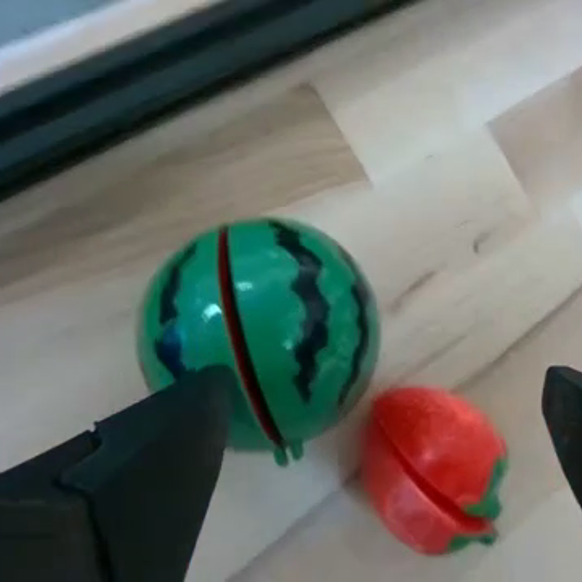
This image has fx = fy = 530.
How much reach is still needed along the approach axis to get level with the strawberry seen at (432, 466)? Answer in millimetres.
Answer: around 25 mm
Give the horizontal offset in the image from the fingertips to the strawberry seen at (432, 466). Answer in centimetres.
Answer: right by 1.5 cm
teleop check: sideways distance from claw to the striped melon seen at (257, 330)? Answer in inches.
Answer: left by 1.1 in
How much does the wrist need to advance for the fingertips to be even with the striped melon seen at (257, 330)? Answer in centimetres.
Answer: around 0.8 cm
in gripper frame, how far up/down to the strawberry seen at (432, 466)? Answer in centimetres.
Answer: down by 3.9 cm
